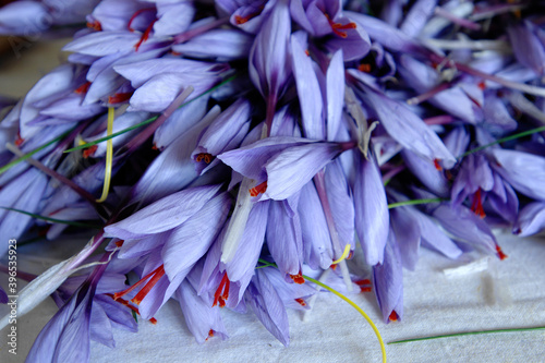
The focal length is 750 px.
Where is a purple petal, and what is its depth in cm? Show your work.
Position in the image: (162, 214)
Endpoints: (105, 234), (219, 188)
Apparent span = sqrt((219 - 105)^2 + (234 - 188)^2) = 123 px
True span ≈ 3.8 cm
Distance from the camera = focal length * true span / apparent span = 750 * 3.8 / 123 = 23.2 cm
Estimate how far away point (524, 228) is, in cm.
27.3
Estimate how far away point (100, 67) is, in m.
0.262
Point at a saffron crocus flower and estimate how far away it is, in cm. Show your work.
Position in the image: (282, 162)
Endpoints: (221, 160), (353, 146)
Apparent span = sqrt((353 - 221)^2 + (160 - 146)^2) = 133 px
True span ≈ 4.0 cm
Distance from the camera = focal length * true span / apparent span = 750 * 4.0 / 133 = 22.6 cm
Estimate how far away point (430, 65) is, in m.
0.289
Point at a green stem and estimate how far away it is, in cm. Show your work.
Position in the image: (145, 122)
Endpoints: (64, 150), (234, 76)
Apparent span = sqrt((234 - 64)^2 + (150 - 76)^2) = 185 px
True span ≈ 6.2 cm
Distance from the camera = focal length * true span / apparent span = 750 * 6.2 / 185 = 25.1 cm
